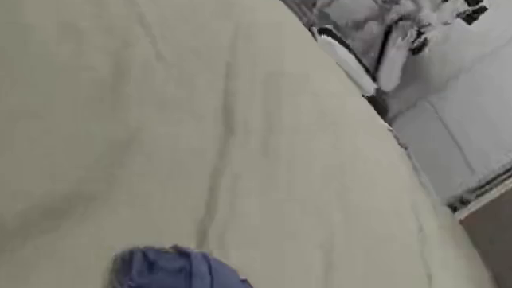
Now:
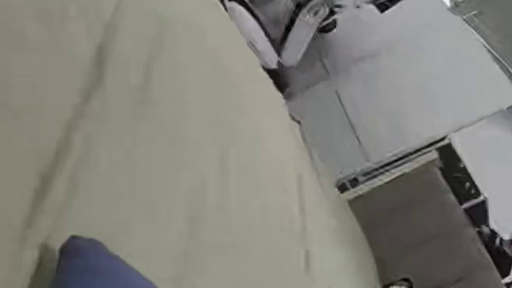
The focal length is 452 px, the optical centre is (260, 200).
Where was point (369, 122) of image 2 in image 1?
[473, 138]
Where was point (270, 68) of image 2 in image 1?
[369, 96]
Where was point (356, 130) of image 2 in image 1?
[461, 148]
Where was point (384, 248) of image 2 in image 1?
[499, 265]
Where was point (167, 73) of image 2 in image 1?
[283, 117]
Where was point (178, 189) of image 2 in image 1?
[310, 226]
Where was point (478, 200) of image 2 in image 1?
out of view
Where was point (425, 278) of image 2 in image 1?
out of view
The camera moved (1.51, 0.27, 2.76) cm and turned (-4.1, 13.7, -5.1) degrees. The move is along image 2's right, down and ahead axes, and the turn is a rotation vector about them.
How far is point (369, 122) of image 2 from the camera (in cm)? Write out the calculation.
Match in image 1: (473, 138)
Lens distortion: too large to triangulate
Estimated depth ≈ 326.3 cm
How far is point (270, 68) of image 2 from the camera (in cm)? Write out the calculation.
Match in image 1: (369, 96)
Lens distortion: small
Corrected for the turn = (369, 96) rotated by (4.1, -13.7, 5.1) degrees = (270, 70)
Disparity in y = 70 − 68 = 2 px, too small to triangulate
Estimated depth ≈ 266.4 cm
